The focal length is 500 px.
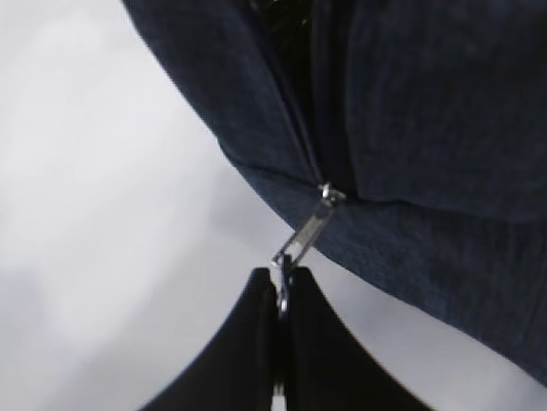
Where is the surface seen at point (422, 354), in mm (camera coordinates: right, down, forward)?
(53, 53, 181)

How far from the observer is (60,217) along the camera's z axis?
30.1cm

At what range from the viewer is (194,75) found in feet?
0.35

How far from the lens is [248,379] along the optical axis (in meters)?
0.07

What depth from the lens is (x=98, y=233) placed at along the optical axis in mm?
281

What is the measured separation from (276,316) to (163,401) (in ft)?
0.11

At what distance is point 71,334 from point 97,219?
0.07 metres

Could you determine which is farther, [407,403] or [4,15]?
[4,15]

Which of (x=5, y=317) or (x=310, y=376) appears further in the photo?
(x=5, y=317)

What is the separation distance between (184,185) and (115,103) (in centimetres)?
10.0

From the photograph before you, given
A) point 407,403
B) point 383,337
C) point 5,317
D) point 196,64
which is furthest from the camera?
point 5,317

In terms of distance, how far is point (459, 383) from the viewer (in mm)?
171

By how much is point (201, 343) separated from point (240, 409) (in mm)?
160

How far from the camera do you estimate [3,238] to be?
1.034 feet

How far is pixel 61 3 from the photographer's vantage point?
1.419 feet

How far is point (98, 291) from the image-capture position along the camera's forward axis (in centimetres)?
25.9

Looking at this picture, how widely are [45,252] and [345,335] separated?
0.816 feet

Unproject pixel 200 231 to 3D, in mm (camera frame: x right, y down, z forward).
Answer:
(-36, 13, 251)

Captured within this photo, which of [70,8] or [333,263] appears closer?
[333,263]

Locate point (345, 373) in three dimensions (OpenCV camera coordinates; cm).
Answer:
(1.1, 2.5, 7.6)

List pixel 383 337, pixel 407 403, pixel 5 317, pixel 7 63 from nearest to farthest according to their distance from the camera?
pixel 407 403 < pixel 383 337 < pixel 5 317 < pixel 7 63

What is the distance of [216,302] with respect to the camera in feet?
0.75

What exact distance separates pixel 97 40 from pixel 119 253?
0.19 metres
